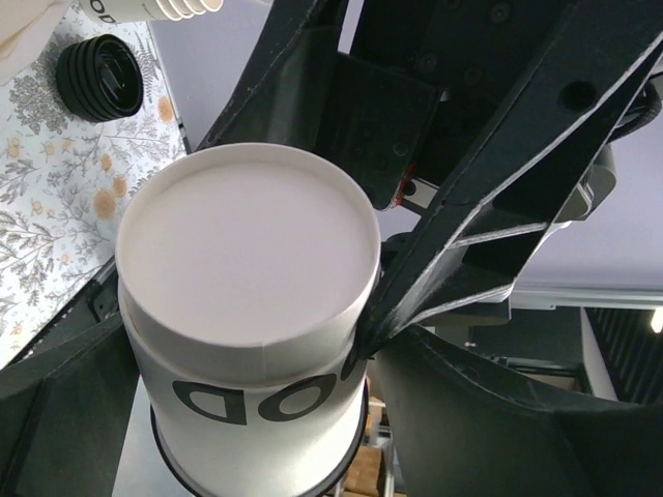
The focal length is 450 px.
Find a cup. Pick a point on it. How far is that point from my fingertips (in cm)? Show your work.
Where the fingertips would meet: at (260, 309), depth ≈ 14.9 cm
Cup: at (248, 243), depth ≈ 9.8 cm
Forward = object depth - fingertip depth = 9.8 - 14.9 = -5.1 cm
Right of the fingertips ≈ -0.2 cm
Down from the fingertips ≈ -2.1 cm
Total distance = √(forward² + right² + down²) = √((-5.1)² + (-0.2)² + (-2.1)²) = 5.5 cm
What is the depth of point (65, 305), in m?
0.520
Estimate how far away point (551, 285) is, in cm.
80.6
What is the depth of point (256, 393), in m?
0.093
